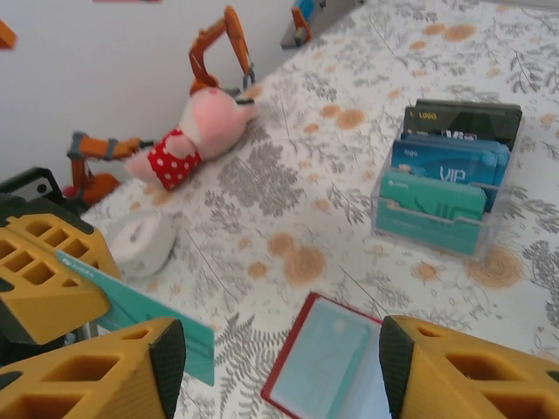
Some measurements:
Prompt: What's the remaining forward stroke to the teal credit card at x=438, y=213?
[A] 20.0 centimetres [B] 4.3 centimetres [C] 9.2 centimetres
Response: [A] 20.0 centimetres

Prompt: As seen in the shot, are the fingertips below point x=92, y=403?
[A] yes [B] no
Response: [B] no

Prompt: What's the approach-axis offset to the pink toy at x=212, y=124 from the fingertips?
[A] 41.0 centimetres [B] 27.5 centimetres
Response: [A] 41.0 centimetres

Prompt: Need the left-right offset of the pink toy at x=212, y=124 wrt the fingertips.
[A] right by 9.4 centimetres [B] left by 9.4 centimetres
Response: [B] left by 9.4 centimetres

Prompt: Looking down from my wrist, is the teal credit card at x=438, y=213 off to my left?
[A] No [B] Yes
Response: [A] No

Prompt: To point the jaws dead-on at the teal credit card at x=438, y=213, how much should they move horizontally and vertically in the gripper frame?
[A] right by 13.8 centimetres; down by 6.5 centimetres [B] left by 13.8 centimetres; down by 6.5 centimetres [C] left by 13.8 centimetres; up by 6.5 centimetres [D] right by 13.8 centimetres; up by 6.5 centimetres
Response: [A] right by 13.8 centimetres; down by 6.5 centimetres

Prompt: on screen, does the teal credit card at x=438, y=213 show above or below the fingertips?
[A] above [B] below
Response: [A] above

